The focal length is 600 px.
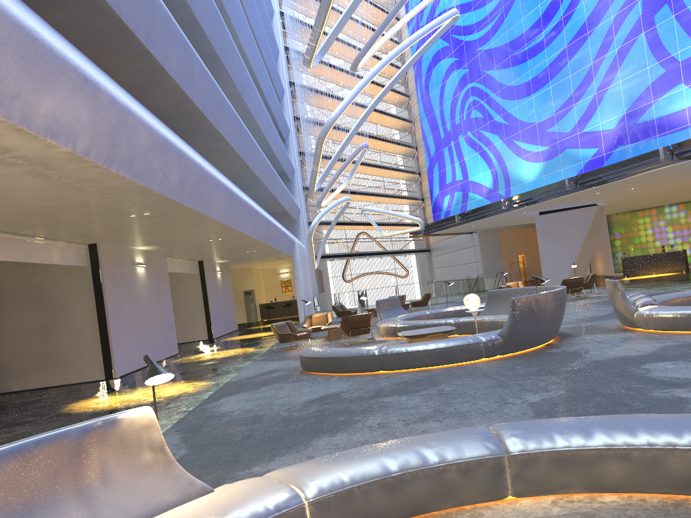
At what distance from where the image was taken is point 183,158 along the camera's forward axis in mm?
10315

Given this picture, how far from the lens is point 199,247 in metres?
19.8

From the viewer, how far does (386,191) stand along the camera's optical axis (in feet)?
176

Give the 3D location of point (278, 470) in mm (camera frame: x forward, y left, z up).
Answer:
(3967, 445, -1268)

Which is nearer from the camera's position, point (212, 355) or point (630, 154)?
point (212, 355)

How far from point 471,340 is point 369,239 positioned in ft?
133

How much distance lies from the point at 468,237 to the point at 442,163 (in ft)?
34.7

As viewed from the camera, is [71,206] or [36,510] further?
[71,206]

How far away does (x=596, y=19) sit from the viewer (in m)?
24.2

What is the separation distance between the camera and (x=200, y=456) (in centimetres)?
620

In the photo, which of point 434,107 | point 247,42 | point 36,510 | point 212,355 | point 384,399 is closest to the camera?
point 36,510

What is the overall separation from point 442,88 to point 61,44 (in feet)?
110

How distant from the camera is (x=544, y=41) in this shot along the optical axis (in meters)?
27.4

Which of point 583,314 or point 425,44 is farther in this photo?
point 425,44

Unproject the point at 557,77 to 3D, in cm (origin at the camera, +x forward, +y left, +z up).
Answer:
(2695, -953, 909)

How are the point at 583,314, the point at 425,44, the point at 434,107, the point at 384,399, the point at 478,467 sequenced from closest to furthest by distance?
the point at 478,467, the point at 384,399, the point at 583,314, the point at 425,44, the point at 434,107

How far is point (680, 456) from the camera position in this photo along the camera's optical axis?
11.7 ft

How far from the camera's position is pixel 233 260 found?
2852 cm

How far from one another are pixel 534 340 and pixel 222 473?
6.64 m

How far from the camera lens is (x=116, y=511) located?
3.33m

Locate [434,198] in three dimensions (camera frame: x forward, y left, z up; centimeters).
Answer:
(4016, -600, 543)

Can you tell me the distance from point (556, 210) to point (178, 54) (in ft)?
83.4

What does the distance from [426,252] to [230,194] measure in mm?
45852
